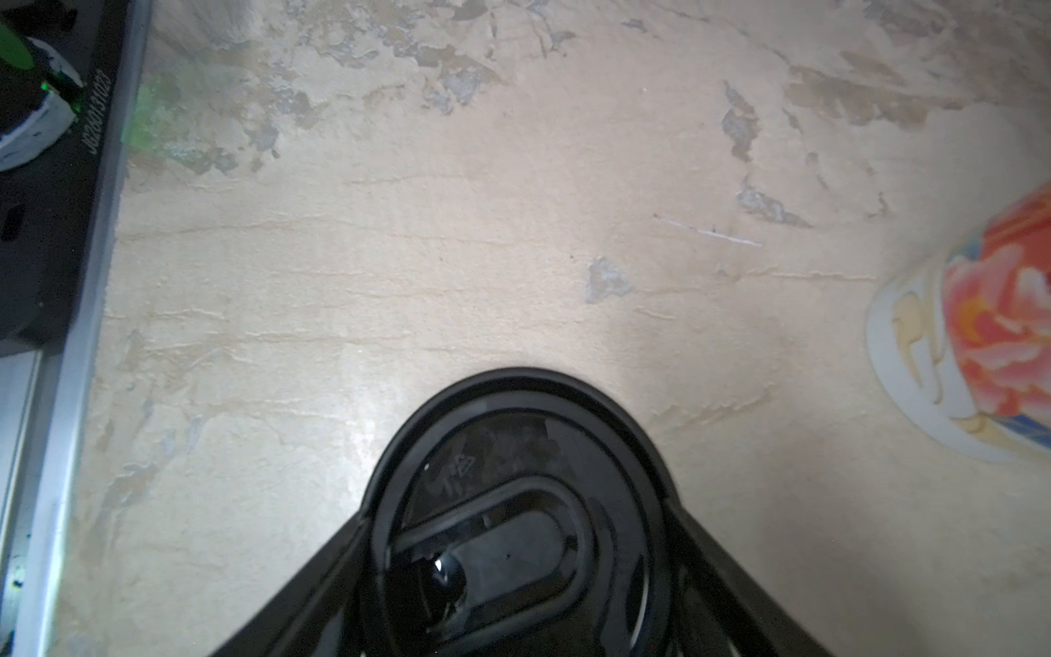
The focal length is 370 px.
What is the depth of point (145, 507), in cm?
10.9
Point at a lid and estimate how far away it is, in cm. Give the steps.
Position in the image: (520, 487)
Endpoints: (374, 511), (661, 513)
Span in the image = √((661 - 374)² + (513 - 511)²) = 287 px
True span ≈ 7.3 cm
Depth = focal length · true span / span in the image = 370 · 7.3 / 287 = 9.4 cm
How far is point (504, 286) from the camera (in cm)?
13.4
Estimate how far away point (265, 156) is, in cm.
15.6
